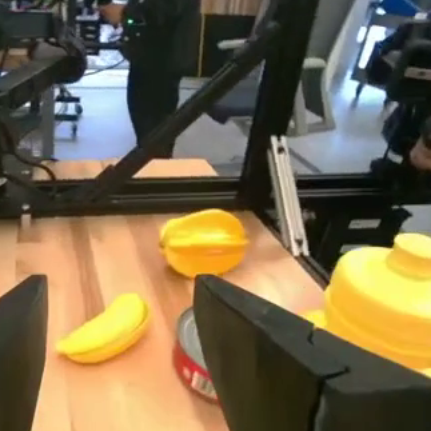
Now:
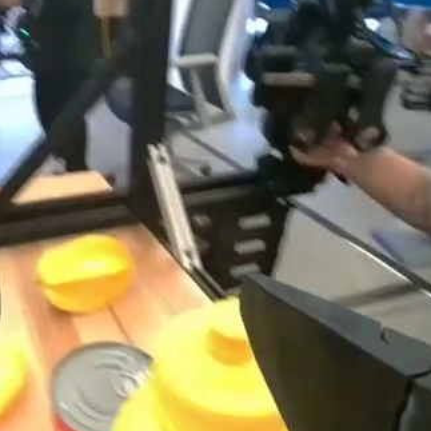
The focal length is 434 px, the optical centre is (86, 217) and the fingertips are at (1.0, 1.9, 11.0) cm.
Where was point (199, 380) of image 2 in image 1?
[378, 285]
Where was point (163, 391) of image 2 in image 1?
[337, 291]
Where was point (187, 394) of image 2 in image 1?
[365, 290]
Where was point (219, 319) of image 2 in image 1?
[411, 239]
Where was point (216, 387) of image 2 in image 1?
[398, 293]
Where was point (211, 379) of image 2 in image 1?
[392, 287]
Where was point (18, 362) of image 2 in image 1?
[140, 307]
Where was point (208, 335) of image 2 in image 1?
[391, 254]
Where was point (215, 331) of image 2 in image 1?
[402, 250]
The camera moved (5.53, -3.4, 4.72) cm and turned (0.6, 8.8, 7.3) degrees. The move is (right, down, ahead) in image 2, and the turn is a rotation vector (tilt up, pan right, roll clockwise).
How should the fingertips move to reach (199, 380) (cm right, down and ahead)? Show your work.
Same point in image 1: (378, 285)
Lens distortion: small
With the camera's turn undone = (378, 285) rotated by (-0.6, -8.8, -7.3) degrees = (296, 253)
Disparity in y = 253 - 380 = -127 px
Pixels from centre = 253 - 217 = 36 px
Depth = (focal length * move down - pixels from centre * move ahead) / disparity = (434 * (-3.4) - 36 * 4.72) / (-127) = (-1475.6 - 169.92) / (-127) = -1645.52 / (-127) = 13.0 cm
Right of the camera = (x - centre x) * depth / focal length = (199 - 86) * 13.0 / 434 = 3.4 cm
Down from the camera = (y - centre y) * depth / focal length = (380 - 217) * 13.0 / 434 = 4.9 cm
From the fingertips = (right, down, depth) - fingertips = (3.4, 4.9, 13.0) - (1.0, 1.9, 11.0) = (2.4, 3.0, 2.0) cm
Is that point where the fingertips would close? no
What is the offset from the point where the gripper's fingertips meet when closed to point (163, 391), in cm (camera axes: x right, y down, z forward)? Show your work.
Same point in image 1: (337, 291)
Lens distortion: small
With the camera's turn undone = (337, 291) rotated by (-0.6, -8.8, -7.3) degrees = (262, 264)
Disparity in y = 264 - 391 = -127 px
Pixels from centre = 264 - 217 = 47 px
Depth = (focal length * move down - pixels from centre * move ahead) / disparity = (434 * (-3.4) - 47 * 4.72) / (-127) = (-1475.6 - 221.84) / (-127) = -1697.44 / (-127) = 13.4 cm
Right of the camera = (x - centre x) * depth / focal length = (163 - 86) * 13.4 / 434 = 2.4 cm
Down from the camera = (y - centre y) * depth / focal length = (391 - 217) * 13.4 / 434 = 5.4 cm
From the fingertips = (right, down, depth) - fingertips = (2.4, 5.4, 13.4) - (1.0, 1.9, 11.0) = (1.4, 3.5, 2.4) cm
Is that point where the fingertips would close? no
